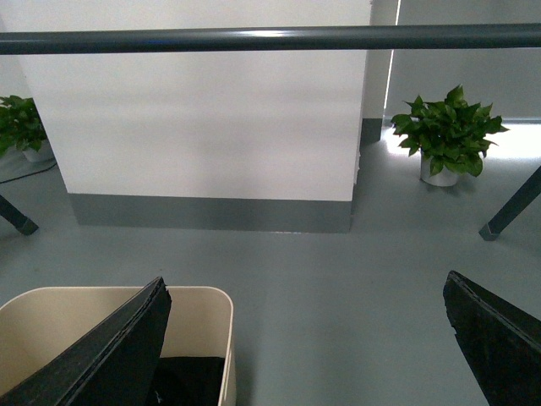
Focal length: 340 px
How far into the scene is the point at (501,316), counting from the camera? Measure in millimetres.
About 77 mm.
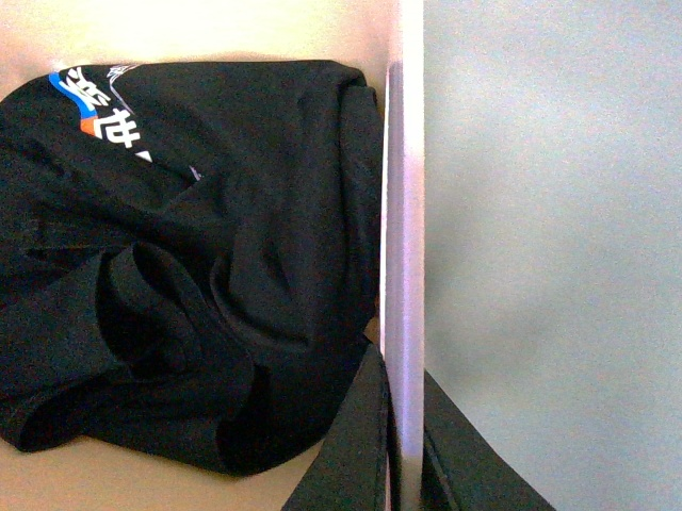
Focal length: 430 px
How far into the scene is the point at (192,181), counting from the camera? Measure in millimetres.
About 280 mm.
